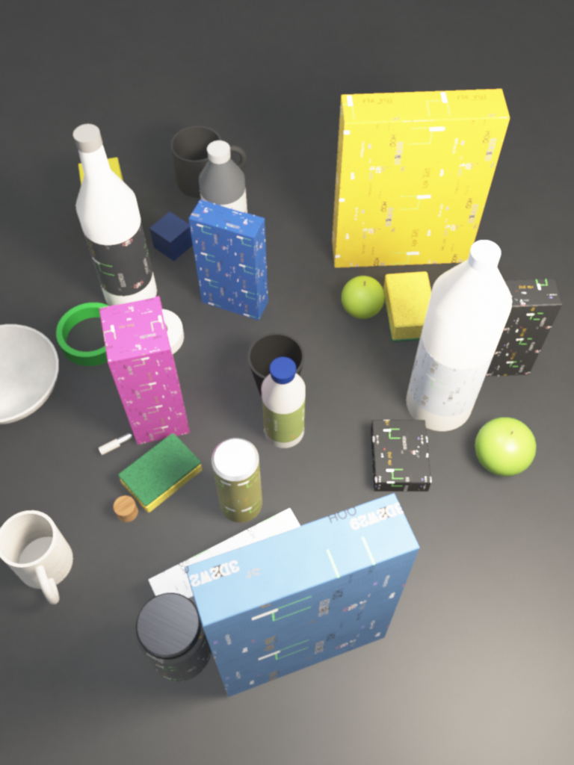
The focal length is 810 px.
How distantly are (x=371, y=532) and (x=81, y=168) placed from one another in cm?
78.8

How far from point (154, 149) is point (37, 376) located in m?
0.462

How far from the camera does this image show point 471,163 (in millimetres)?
1053

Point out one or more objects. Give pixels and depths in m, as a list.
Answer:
- box (400,456): 1.027 m
- can (238,479): 0.900 m

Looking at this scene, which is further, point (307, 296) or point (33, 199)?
point (33, 199)

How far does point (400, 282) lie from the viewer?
115.5 centimetres

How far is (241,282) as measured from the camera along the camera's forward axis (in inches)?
43.67

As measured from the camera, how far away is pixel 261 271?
1.100 m

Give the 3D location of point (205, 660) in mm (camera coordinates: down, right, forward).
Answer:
(308, -90, 902)

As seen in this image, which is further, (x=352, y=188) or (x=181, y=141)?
(x=181, y=141)

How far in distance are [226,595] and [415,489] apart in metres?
0.426

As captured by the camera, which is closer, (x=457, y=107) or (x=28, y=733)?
(x=28, y=733)

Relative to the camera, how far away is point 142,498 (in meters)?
1.003

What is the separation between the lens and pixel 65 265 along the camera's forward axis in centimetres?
122.6

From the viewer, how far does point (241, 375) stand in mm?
1124

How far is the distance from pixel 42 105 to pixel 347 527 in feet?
3.455

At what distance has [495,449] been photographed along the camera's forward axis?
99.6cm

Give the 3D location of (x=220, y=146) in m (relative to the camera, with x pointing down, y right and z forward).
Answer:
(-0.317, -0.089, 1.095)
